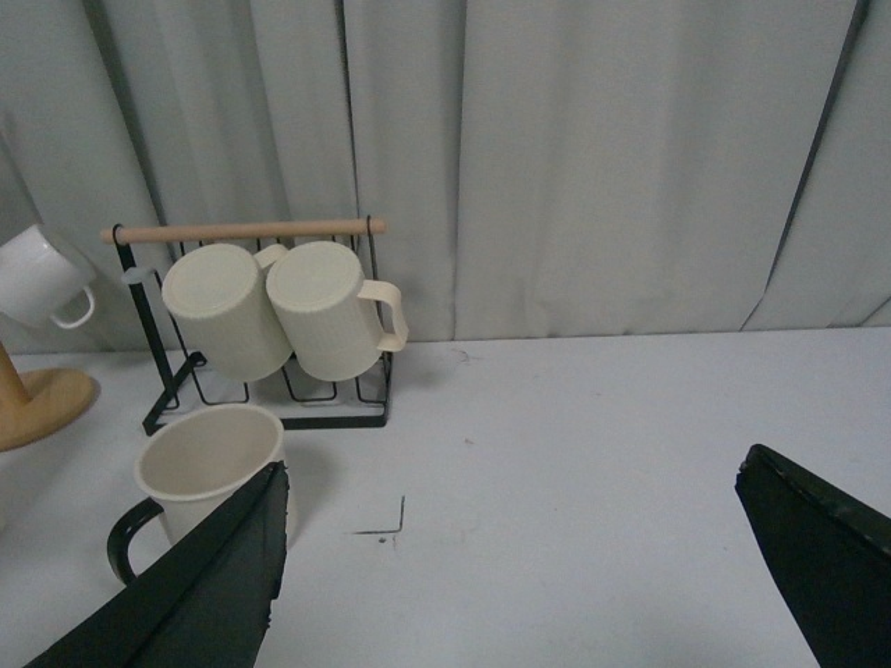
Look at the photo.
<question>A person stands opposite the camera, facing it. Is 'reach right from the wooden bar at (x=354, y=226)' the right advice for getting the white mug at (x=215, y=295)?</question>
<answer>Yes</answer>
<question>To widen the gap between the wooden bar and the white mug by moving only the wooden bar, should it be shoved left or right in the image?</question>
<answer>Right</answer>
